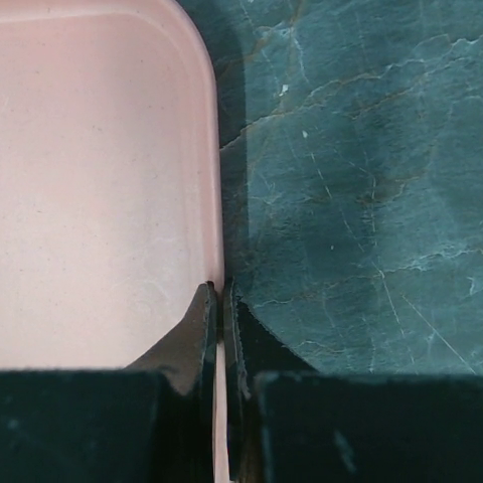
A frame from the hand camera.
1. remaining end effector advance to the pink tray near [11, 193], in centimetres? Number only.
2.8
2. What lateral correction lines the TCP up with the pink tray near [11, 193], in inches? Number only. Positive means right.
-2.9
